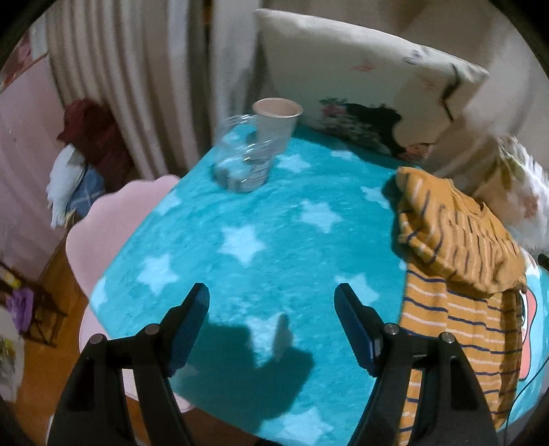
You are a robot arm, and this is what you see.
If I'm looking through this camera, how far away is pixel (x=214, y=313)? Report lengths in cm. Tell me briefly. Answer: About 21.0 cm from the camera.
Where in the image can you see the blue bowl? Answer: This image doesn't seem to have a blue bowl in it.
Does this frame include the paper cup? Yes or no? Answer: yes
